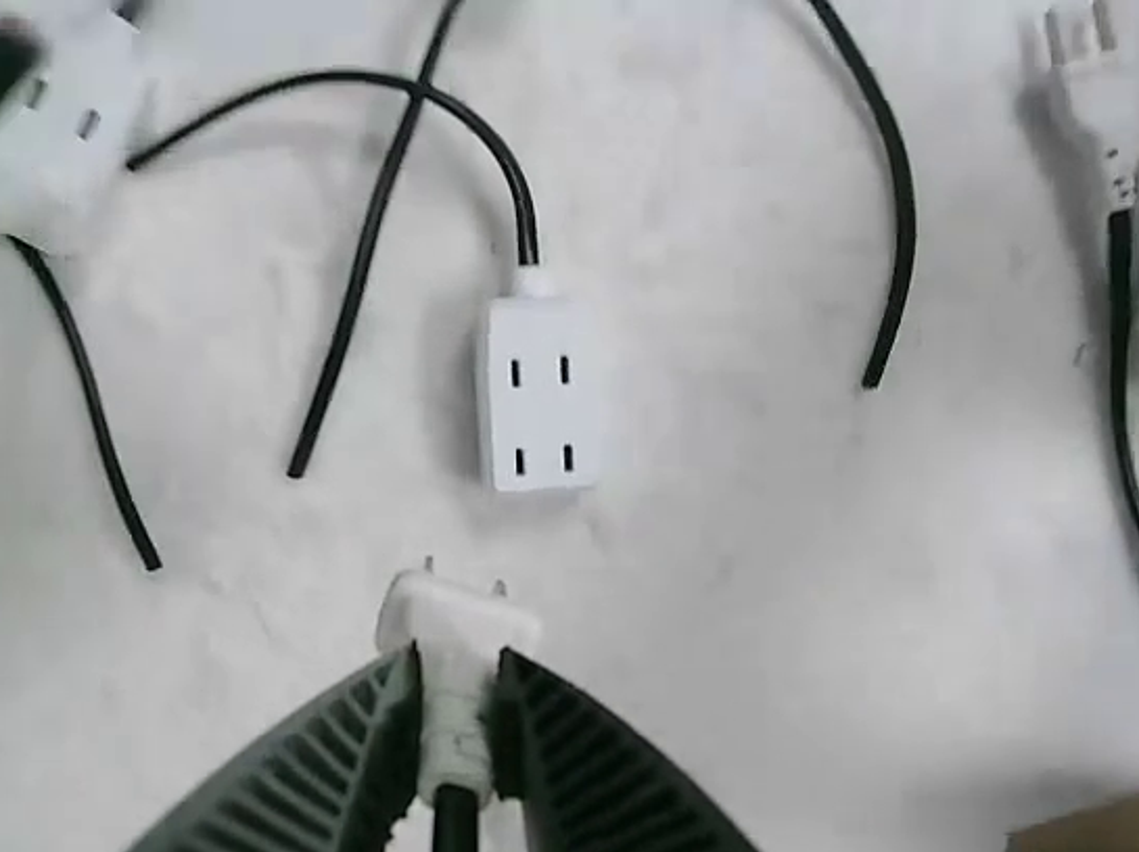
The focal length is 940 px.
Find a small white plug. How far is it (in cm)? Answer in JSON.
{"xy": [1091, 92], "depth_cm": 24.6}
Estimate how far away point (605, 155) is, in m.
0.25
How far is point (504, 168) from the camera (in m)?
0.24
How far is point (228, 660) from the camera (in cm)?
26.2
